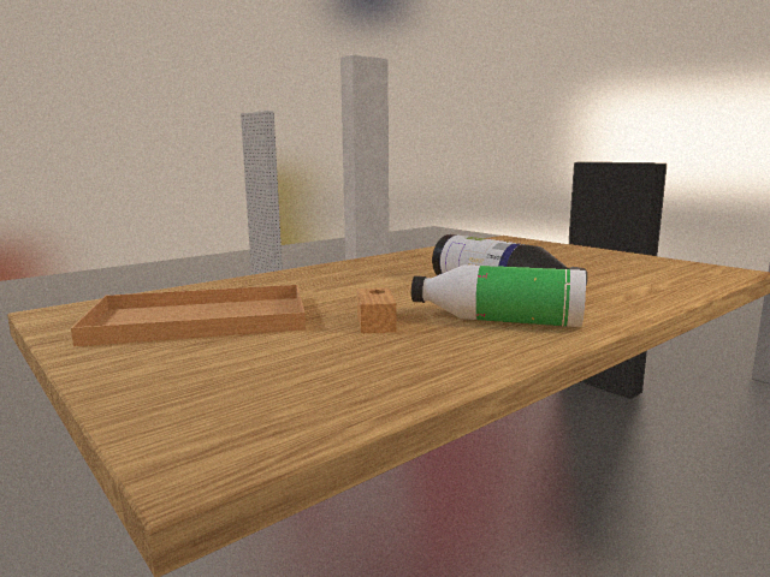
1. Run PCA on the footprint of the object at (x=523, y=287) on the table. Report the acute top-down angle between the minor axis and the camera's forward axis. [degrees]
16
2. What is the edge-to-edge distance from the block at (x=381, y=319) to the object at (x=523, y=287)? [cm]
2.2
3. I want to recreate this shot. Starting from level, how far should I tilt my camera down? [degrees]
14
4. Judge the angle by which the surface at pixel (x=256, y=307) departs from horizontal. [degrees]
0
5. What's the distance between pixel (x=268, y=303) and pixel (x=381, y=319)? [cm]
18.0
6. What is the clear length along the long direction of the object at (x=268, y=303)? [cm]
22.3
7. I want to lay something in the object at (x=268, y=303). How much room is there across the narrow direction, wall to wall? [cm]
12.6
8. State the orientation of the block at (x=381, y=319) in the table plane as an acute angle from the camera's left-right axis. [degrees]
84
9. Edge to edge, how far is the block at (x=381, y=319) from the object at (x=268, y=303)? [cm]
5.7
